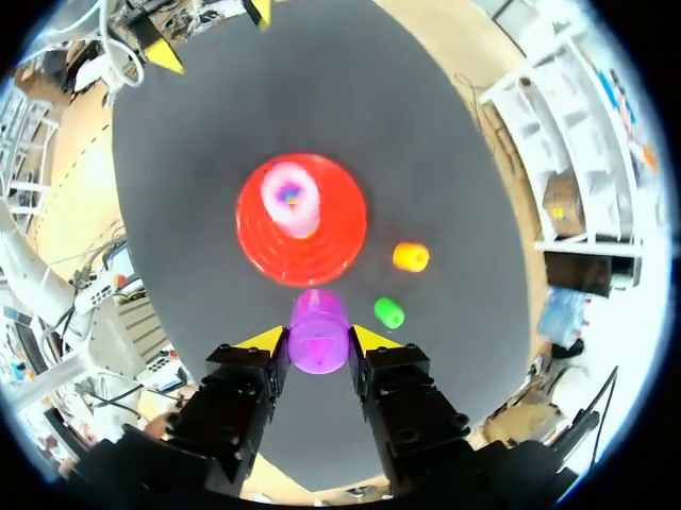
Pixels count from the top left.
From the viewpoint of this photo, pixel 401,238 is 307mm away.
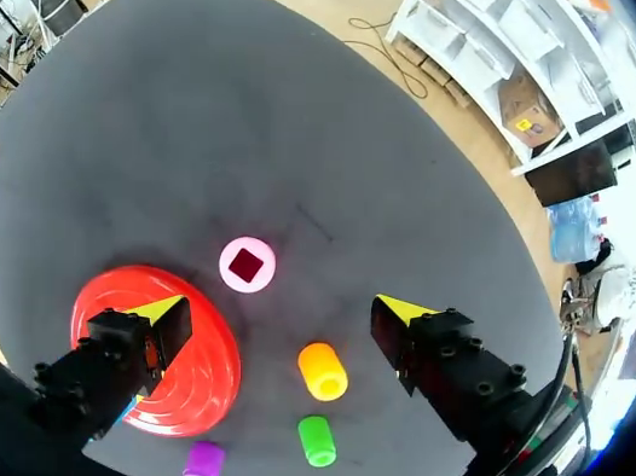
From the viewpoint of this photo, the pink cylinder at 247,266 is 153mm away.
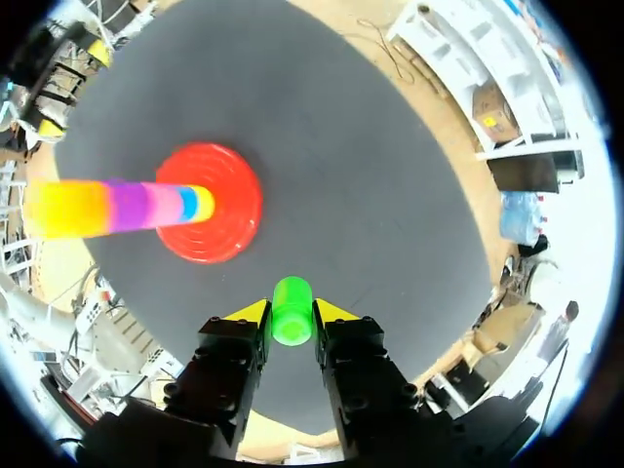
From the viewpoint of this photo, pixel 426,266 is 324mm away.
